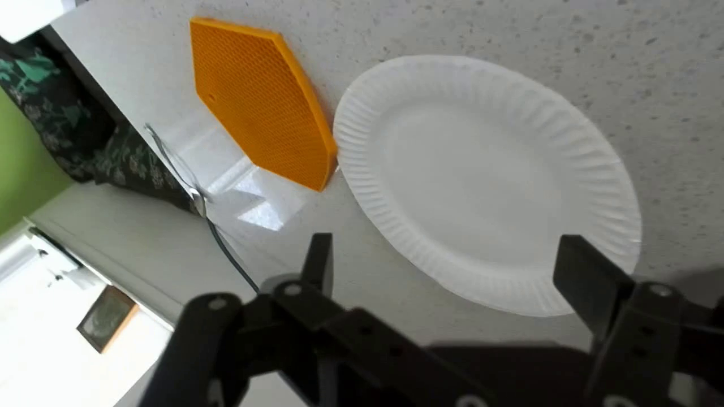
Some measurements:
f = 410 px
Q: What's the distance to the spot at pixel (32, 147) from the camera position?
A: 198.7 centimeters.
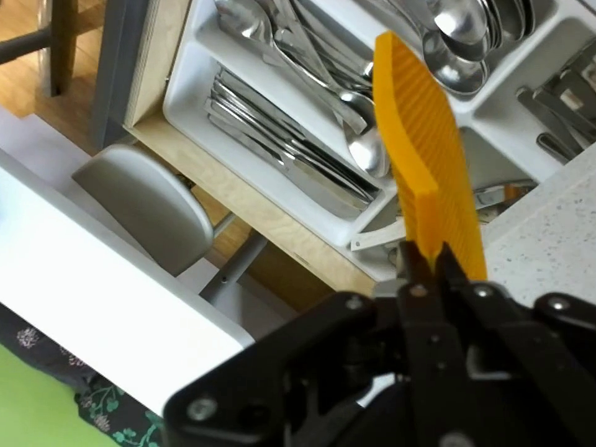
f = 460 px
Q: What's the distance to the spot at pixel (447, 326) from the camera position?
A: 10.1 centimeters.
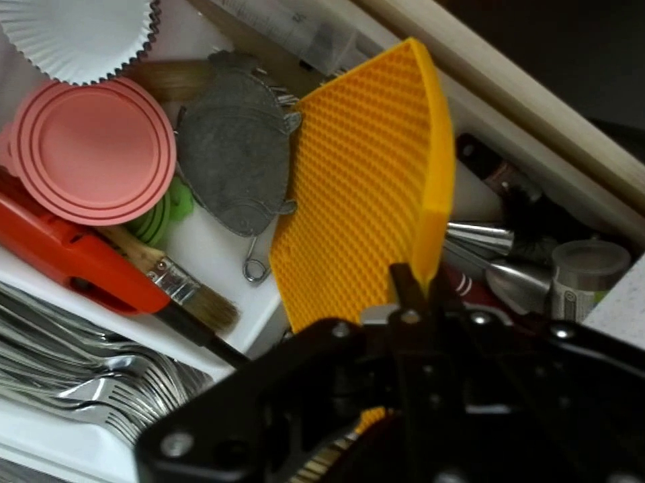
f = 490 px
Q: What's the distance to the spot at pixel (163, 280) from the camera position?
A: 33.0 centimeters.
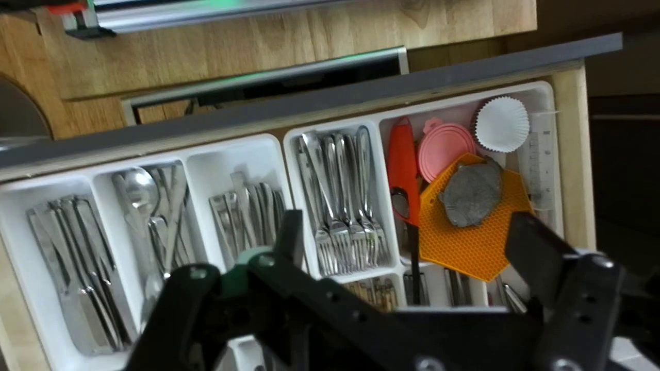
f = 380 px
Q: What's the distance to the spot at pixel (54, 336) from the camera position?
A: 51.5 centimeters.
